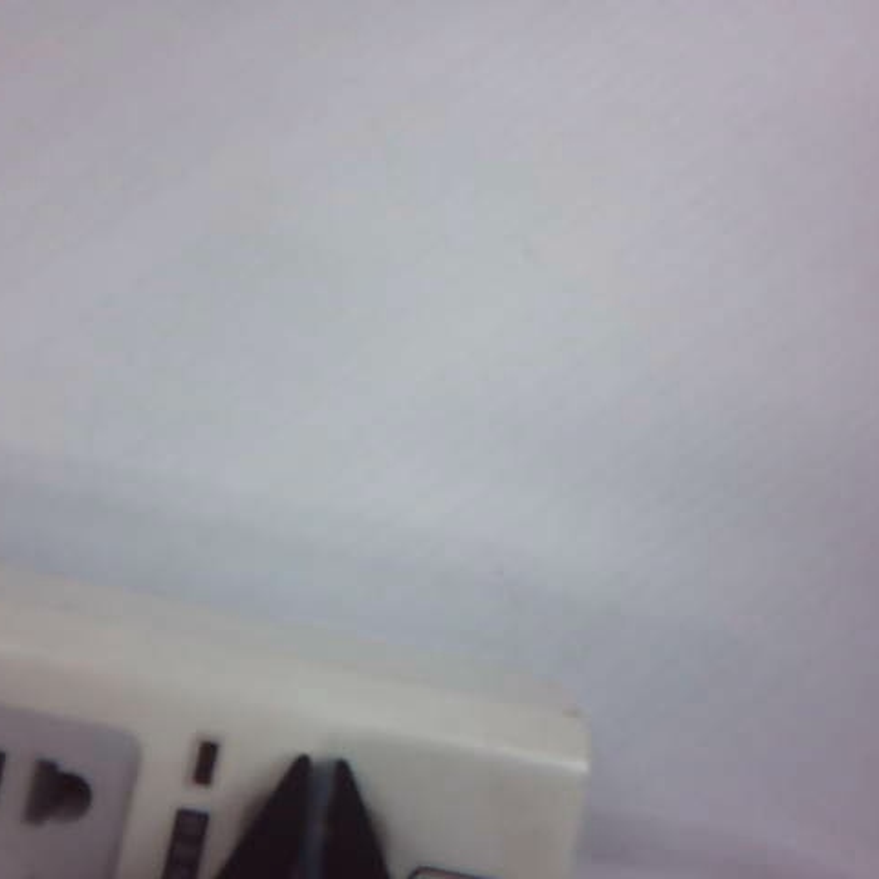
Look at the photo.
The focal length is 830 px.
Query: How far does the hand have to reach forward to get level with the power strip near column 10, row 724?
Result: Around 0.6 centimetres.
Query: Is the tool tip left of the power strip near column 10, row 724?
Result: No.
